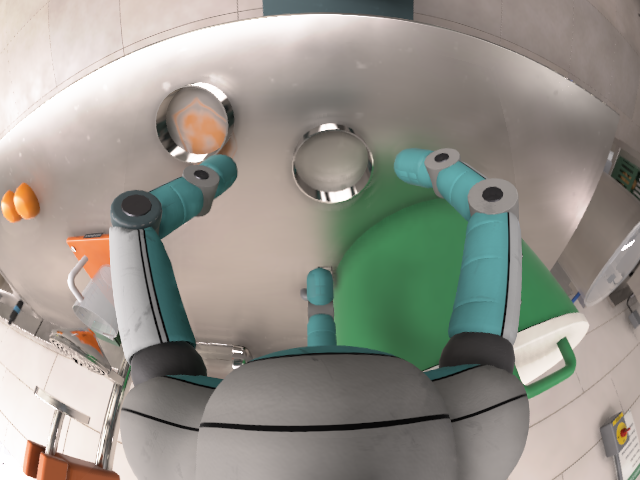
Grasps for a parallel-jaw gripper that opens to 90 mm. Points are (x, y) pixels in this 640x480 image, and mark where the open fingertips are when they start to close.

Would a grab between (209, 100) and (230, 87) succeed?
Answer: Yes

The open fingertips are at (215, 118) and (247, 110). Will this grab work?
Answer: Yes

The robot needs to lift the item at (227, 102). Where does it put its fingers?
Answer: [[217, 110], [239, 99]]

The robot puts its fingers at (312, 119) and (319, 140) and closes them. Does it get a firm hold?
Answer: Yes

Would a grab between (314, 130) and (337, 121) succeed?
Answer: No

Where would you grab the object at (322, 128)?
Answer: [[323, 114], [327, 137]]

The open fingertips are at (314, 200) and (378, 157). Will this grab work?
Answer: Yes

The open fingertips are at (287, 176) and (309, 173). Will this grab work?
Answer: Yes

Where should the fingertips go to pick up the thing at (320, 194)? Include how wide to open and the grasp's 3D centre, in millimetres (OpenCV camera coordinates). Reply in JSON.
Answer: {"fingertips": [[332, 209], [333, 177]], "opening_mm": 43, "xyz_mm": [15, -53, 288]}

